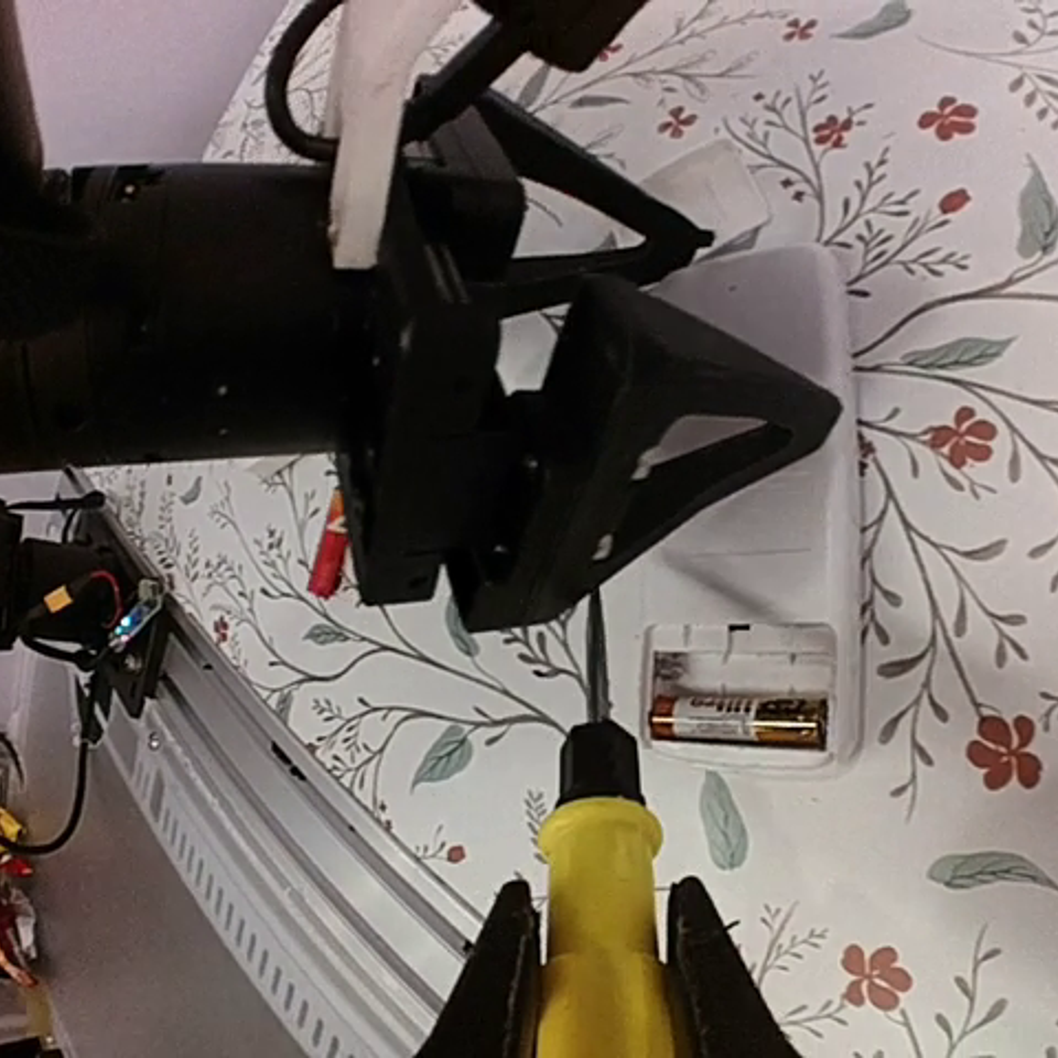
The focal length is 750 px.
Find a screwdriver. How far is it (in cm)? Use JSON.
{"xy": [602, 975], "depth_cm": 7.0}
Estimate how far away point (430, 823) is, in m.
0.235
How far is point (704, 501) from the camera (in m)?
0.155
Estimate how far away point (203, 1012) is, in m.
0.300
